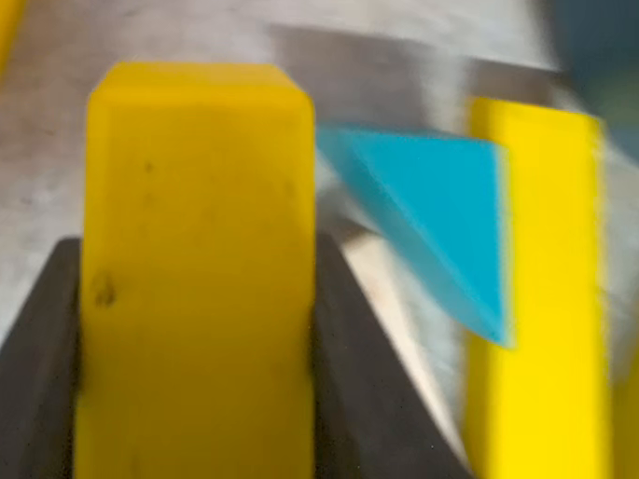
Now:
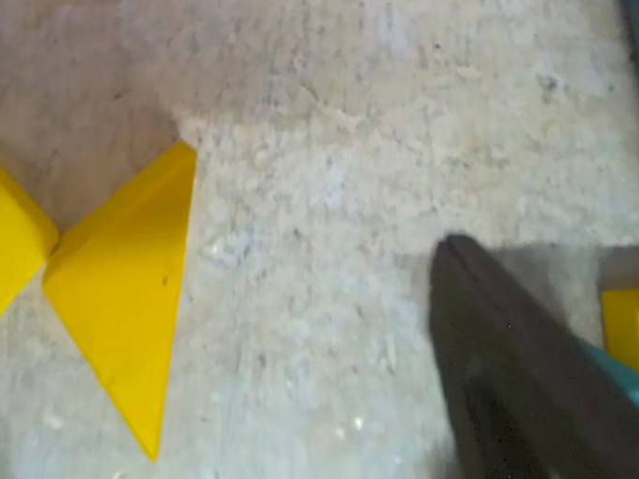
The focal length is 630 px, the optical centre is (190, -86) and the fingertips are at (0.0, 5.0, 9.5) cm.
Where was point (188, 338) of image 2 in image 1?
[44, 54]
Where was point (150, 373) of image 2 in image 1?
out of view
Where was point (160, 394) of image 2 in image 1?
out of view
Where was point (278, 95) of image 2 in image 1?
out of view
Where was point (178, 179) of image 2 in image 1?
out of view
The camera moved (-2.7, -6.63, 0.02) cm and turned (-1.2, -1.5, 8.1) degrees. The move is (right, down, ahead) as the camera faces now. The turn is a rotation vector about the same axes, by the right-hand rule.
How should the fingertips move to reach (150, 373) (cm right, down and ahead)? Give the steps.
Match in image 1: out of view, so can't triangulate
Depth ≈ 13.1 cm
Right of the camera ≈ -0.8 cm
Down from the camera ≈ 9.0 cm
From the fingertips = (right, down, depth) − fingertips = (-0.8, 9.0, 13.1) − (0.0, 5.0, 9.5) = (-0.8, 4.0, 3.6) cm
Would closing now pinch that exact spot? no
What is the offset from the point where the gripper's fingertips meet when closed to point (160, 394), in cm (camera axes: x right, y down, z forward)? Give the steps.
Match in image 1: out of view, so can't triangulate
Depth ≈ 13.0 cm
Right of the camera ≈ -0.6 cm
Down from the camera ≈ 9.3 cm
From the fingertips = (right, down, depth) − fingertips = (-0.6, 9.3, 13.0) − (0.0, 5.0, 9.5) = (-0.6, 4.3, 3.5) cm
Would closing now pinch that exact spot? no
